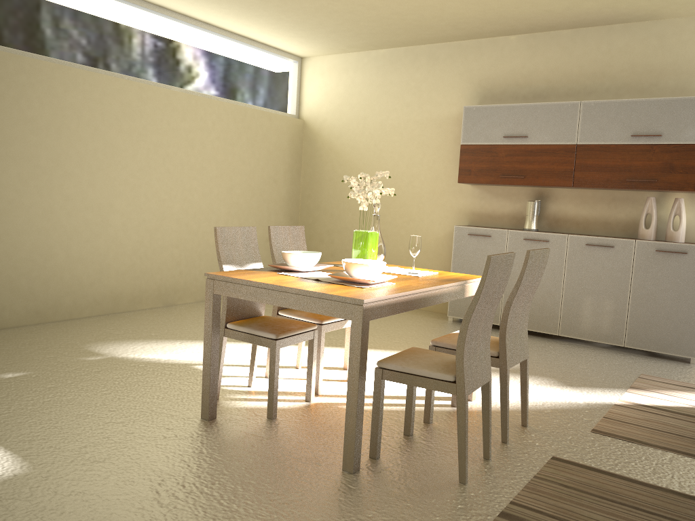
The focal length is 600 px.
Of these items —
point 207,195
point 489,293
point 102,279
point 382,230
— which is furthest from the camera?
point 382,230

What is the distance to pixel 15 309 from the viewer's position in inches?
196

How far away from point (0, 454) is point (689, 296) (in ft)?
16.7

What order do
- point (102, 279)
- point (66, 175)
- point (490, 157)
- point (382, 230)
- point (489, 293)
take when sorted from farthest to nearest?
point (382, 230) → point (490, 157) → point (102, 279) → point (66, 175) → point (489, 293)

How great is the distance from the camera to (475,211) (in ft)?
21.3

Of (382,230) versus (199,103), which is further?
(382,230)

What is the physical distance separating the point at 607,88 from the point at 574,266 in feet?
5.64

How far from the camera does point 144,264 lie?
5.98 m

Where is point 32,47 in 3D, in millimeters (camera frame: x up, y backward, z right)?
(1758, -4973, -2605)

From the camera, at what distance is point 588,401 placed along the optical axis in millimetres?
3921

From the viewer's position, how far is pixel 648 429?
3.48m

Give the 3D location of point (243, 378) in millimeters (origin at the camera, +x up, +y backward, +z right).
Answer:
(-780, -3988, -686)

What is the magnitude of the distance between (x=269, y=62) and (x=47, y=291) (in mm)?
3773

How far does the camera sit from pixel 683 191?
16.9ft

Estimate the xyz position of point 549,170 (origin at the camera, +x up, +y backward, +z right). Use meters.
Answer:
(0.85, -5.71, 1.91)

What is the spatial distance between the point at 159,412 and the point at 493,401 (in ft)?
6.64

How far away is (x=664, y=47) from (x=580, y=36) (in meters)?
0.76

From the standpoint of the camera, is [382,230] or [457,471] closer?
[457,471]

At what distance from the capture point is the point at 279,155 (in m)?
7.44

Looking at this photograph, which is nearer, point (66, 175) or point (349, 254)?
point (66, 175)

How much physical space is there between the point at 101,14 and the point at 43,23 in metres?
0.58

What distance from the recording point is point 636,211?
18.4 feet

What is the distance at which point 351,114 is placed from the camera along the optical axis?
7350 millimetres
